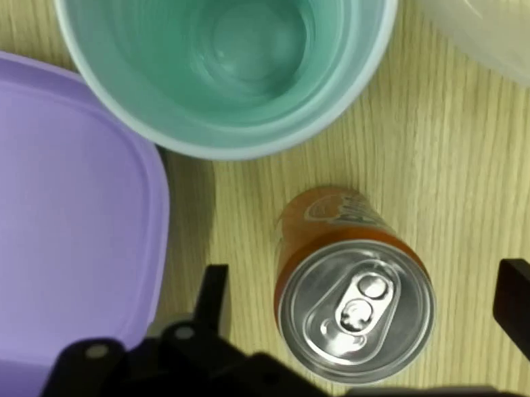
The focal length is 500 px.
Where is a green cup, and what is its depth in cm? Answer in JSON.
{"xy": [228, 67], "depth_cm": 25.1}
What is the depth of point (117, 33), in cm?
15.2
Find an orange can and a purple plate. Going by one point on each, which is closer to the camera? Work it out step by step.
Orange can: at (355, 293), depth ≈ 16.9 cm
Purple plate: at (3, 195), depth ≈ 26.8 cm
Comparison: 16.9 < 26.8
Answer: orange can
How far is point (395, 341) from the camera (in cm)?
17.3
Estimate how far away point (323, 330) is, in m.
0.172
